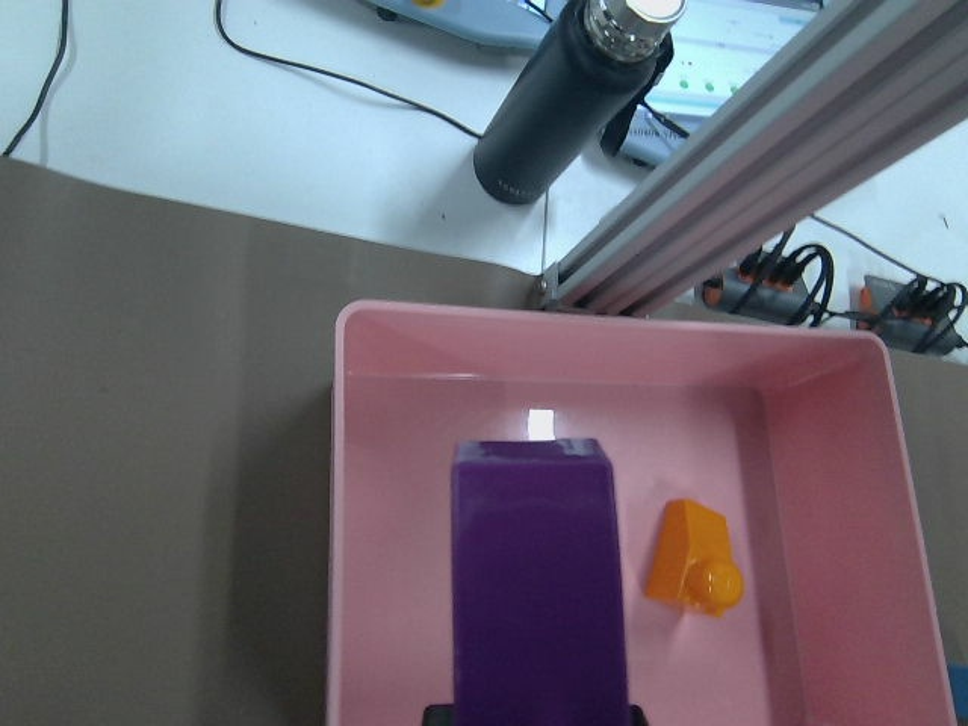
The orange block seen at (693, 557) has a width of 5.5 centimetres.
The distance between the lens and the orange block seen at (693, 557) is 41.5 centimetres.
